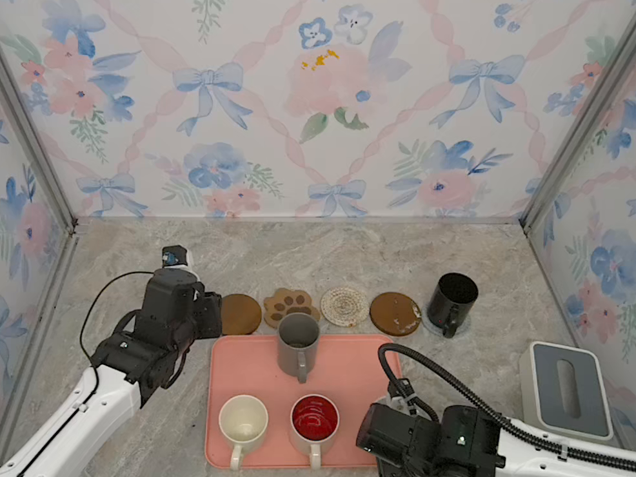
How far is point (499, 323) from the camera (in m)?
1.037
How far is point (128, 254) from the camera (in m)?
1.162
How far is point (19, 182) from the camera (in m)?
1.053
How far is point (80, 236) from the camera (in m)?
1.215
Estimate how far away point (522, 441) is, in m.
0.504
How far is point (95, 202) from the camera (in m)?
1.231
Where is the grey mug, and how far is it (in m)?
(298, 333), 0.909 m
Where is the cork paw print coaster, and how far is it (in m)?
(284, 301), 1.064 m
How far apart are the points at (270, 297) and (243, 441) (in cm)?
37.4
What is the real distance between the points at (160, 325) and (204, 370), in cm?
38.5
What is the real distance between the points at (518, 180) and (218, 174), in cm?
73.0
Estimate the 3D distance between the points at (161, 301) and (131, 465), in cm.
41.3
